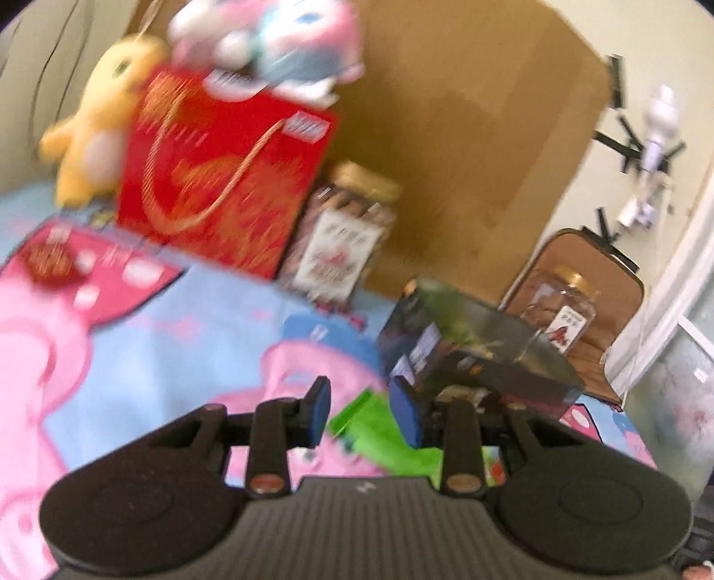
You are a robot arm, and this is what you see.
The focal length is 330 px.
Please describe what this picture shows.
A black gripper faces a surface covered with a pink and blue patterned cloth, on which there are a red bag with a rope handle, jars with labels, a dark open box, a bright green item and plush toys.
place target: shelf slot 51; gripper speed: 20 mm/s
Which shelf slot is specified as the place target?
Shelf slot 51
What is the direct line distance between the surface at (191, 147) and the cartoon cloth at (134, 321)?
175 millimeters
Please tell me the depth of the surface at (87, 300) as seen from the camera.
199 millimeters
Tell me the distance from the viewpoint to the cartoon cloth at (134, 321).
213 millimeters
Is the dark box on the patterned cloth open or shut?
The dark box is open at the top.
